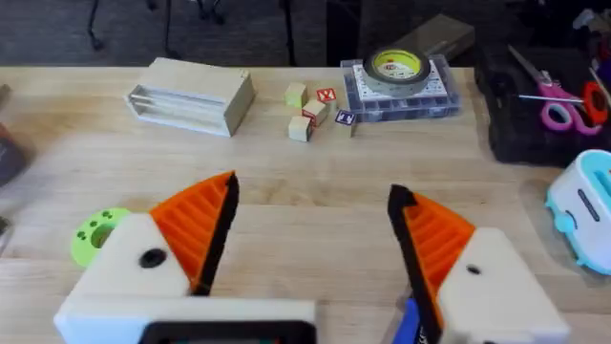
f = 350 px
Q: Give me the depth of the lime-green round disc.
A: Approximately 46.9 cm.
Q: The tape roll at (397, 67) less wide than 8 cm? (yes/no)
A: No.
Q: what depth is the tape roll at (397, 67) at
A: Approximately 62.6 cm.
